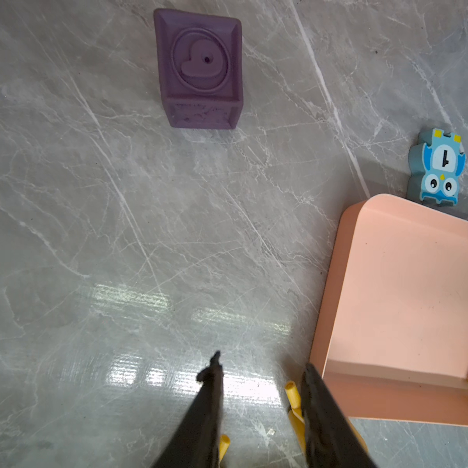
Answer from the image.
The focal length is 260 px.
is the small blue cartoon-faced toy over 24 mm wide
Answer:
yes
Is it the seemingly pink tray or the dark purple cube that's farther from the camera?
Answer:
the seemingly pink tray
Can you measure the seemingly pink tray seen at (x=430, y=277) to the dark purple cube seen at (x=199, y=41)?
Answer:
304 mm
